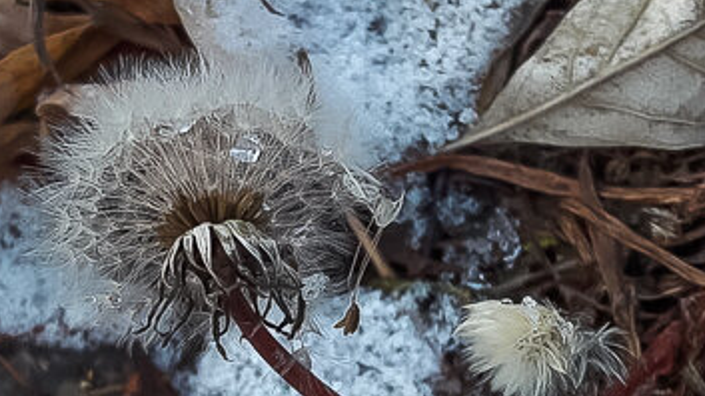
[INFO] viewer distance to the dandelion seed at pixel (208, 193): 8.9 in
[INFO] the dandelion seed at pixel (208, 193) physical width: 1.7 in
